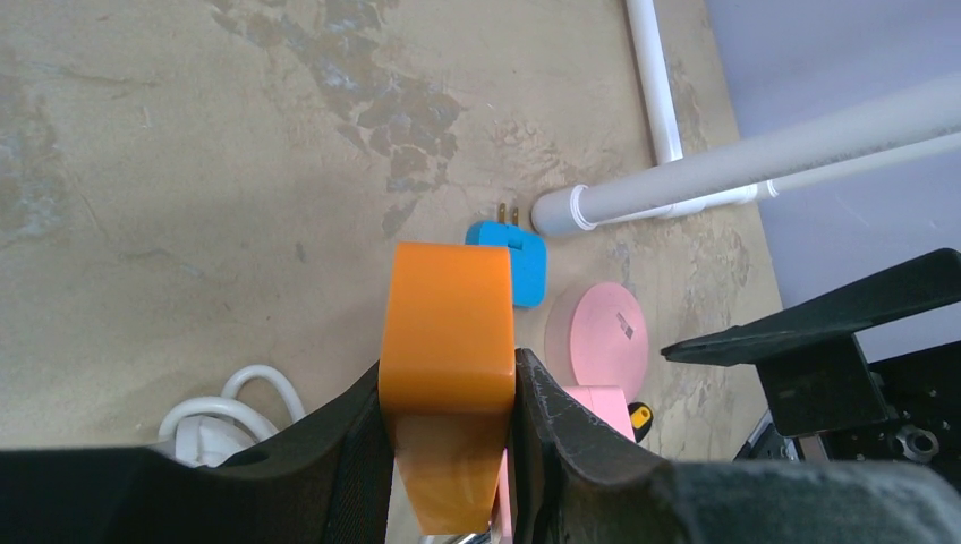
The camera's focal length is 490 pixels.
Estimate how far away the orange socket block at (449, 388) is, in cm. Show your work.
Physical span: about 3.0 cm
Edge pixels: (379, 388), (513, 388)
Span in the image = 513 - 379 = 134 px
Distance = focal length * physical span / span in the image = 490 * 3.0 / 134 = 11.0 cm
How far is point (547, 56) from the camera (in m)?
0.416
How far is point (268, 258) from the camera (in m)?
0.251
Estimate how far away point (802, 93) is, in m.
0.634
